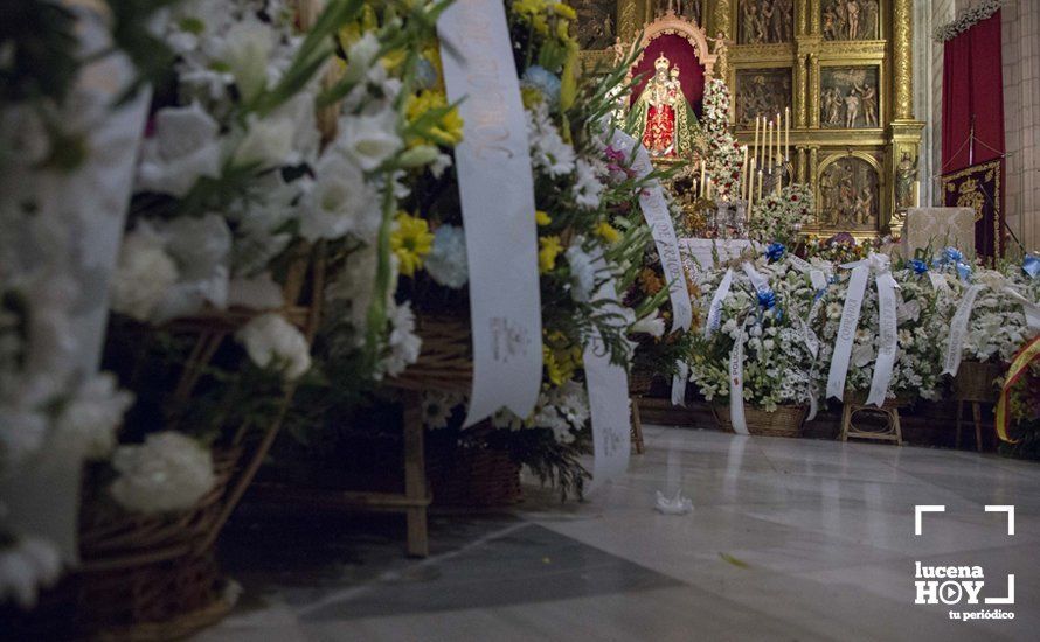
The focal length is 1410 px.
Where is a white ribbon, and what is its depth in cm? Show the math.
Pixel: (608, 398)
Edge pixels: (601, 258), (610, 477)
Apparent size = √((610 - 601)² + (477 - 258)²) = 219 px
Real size ≈ 71.9 cm
Depth = focal length · real size / apparent size = 1410 · 71.9 / 219 = 462.9 cm
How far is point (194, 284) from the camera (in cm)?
355.8
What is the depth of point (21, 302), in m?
3.339
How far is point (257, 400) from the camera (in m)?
3.678
